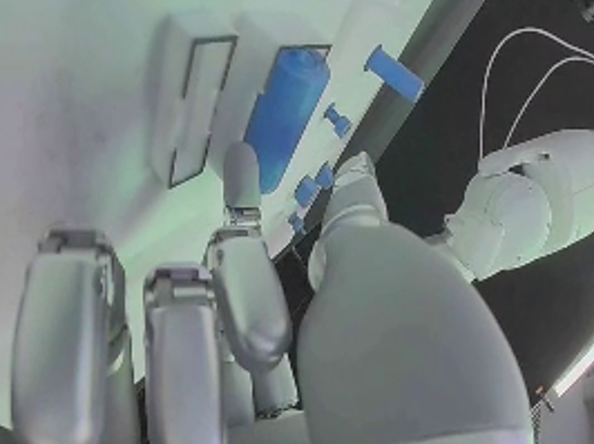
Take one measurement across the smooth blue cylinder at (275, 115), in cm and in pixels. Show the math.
Actual size ≈ 2.1 cm
Endpoints: (256, 107), (303, 128)
Apparent size = √((303 − 256)² + (128 − 107)²) = 51 px
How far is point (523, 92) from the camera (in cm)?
53.1
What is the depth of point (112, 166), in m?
0.10
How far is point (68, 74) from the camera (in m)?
0.06
